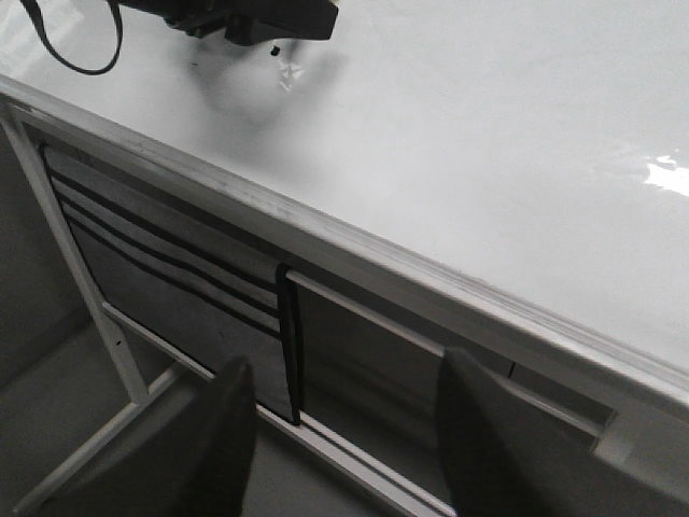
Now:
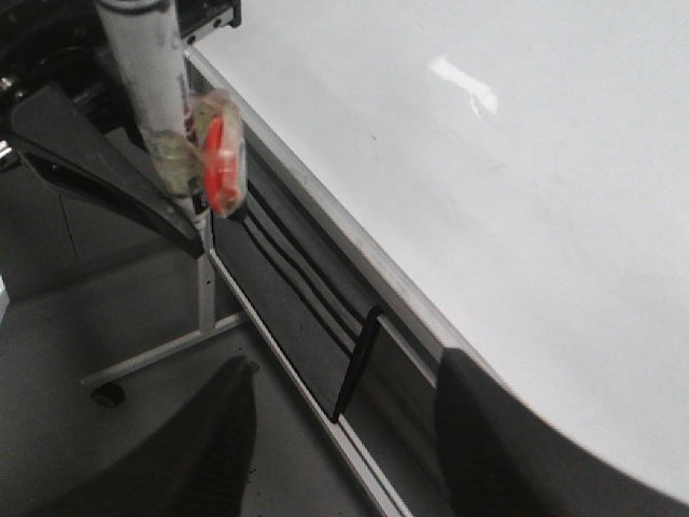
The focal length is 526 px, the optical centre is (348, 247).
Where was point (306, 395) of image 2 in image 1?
[259, 410]
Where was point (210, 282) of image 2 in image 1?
[121, 342]
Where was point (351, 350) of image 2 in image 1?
[277, 329]
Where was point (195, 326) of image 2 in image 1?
[127, 399]
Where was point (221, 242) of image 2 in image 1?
[108, 288]
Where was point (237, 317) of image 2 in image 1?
[170, 373]
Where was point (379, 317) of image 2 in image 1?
[288, 274]
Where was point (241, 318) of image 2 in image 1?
[175, 372]
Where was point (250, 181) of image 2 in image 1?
[100, 195]
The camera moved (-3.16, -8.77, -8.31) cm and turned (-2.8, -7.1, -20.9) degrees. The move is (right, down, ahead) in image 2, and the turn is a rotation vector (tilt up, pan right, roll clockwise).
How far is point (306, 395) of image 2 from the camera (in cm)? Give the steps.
Match in image 1: (259, 410)
Lens distortion: small
Without the rotation = (259, 410) rotated by (2.8, 7.1, 20.9) degrees = (278, 351)
Shift in y = 351 - 395 = -44 px
Pixels from centre = 351 - 247 = 104 px
Depth = (focal length * move down - pixels from centre * move ahead) / shift = (526 * (-8.77) - 104 * (-8.31)) / (-44) = (-4613.02 - (-864.24)) / (-44) = -3748.78 / (-44) = 85.2 cm
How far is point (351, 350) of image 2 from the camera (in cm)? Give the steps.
Match in image 1: (277, 329)
Lens distortion: small
Without the rotation = (277, 329) rotated by (2.8, 7.1, 20.9) degrees = (322, 284)
Shift in y = 284 - 350 = -66 px
Pixels from centre = 284 - 247 = 37 px
Depth = (focal length * move down - pixels from centre * move ahead) / shift = (526 * (-8.77) - 37 * (-8.31)) / (-66) = (-4613.02 - (-307.47)) / (-66) = -4305.55 / (-66) = 65.2 cm
